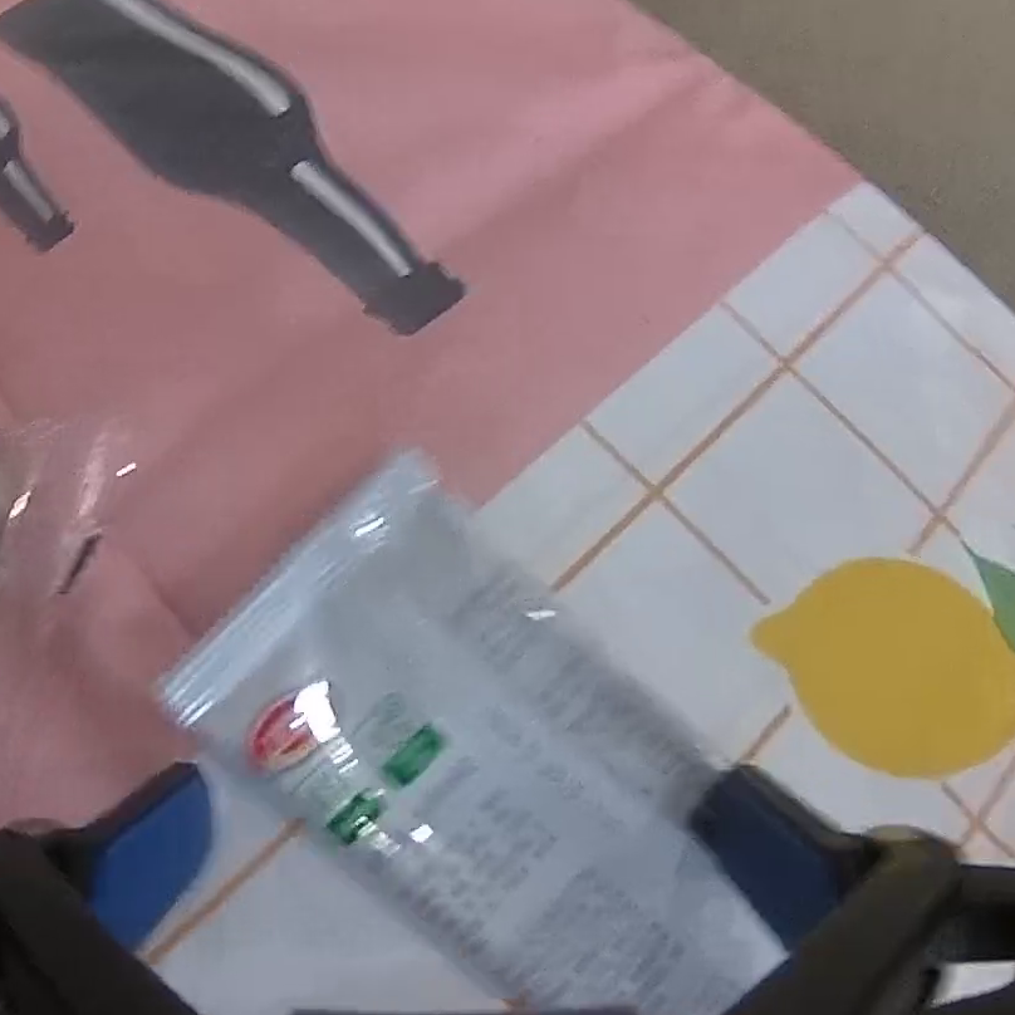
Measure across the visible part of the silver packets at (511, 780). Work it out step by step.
Actual span ~ 5.9 cm
Edge pixels: (389, 900), (623, 672)
Apparent span = sqrt((623 - 389)**2 + (900 - 672)**2) = 327 px
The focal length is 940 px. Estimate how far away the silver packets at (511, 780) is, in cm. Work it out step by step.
Distance = focal length * actual span / apparent span = 940 * 5.9 / 327 = 17.0 cm
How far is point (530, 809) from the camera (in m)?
0.16
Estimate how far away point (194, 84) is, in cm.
21.0
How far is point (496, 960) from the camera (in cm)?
15.0
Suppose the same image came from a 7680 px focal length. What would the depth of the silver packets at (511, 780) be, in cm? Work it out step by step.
Distance = focal length * actual span / apparent span = 7680 * 5.9 / 327 = 138.6 cm
